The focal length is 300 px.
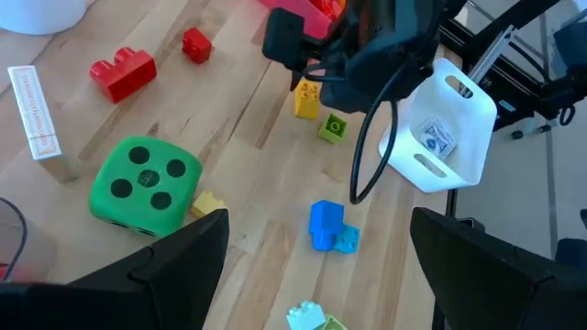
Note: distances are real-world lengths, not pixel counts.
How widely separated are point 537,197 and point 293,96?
2.27 m

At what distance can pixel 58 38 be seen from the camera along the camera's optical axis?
1.131 feet

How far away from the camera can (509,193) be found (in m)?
1.90

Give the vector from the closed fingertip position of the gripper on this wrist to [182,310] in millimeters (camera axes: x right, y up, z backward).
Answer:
(-38, -16, 37)

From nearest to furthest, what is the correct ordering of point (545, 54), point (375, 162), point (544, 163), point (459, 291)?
1. point (459, 291)
2. point (375, 162)
3. point (544, 163)
4. point (545, 54)

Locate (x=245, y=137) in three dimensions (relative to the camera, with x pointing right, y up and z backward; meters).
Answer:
(-0.067, 0.040, -0.395)

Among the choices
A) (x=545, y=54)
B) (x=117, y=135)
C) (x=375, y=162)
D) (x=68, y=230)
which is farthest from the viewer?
(x=545, y=54)

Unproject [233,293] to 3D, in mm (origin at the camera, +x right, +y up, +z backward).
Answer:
(-70, -140, -329)

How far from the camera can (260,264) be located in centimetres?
35.1

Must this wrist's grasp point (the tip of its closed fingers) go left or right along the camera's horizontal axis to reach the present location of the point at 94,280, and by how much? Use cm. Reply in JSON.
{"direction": "left", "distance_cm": 5.0}

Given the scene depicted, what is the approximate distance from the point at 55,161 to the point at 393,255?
0.41 m

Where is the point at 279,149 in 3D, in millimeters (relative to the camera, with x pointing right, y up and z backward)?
(-23, 25, -409)

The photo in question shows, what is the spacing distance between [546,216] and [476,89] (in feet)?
6.70

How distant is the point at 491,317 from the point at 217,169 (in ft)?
1.09

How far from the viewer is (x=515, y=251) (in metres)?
0.07

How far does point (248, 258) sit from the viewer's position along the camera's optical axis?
1.139 ft

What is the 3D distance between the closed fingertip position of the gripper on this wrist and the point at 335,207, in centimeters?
27.0

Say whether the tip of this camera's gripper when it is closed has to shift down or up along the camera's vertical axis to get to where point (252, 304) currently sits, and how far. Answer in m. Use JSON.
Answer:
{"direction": "down", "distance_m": 0.135}

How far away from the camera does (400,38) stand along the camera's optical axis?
8.34 inches

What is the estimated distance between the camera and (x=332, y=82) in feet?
0.98

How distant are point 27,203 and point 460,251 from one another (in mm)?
368

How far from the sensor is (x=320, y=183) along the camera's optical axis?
0.42m

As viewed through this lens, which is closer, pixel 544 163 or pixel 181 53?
pixel 181 53

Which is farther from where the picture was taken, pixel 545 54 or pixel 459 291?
pixel 545 54

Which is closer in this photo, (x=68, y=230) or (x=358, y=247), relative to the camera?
(x=68, y=230)

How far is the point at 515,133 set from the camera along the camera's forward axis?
212.6 centimetres

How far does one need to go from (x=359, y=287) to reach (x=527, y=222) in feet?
6.68
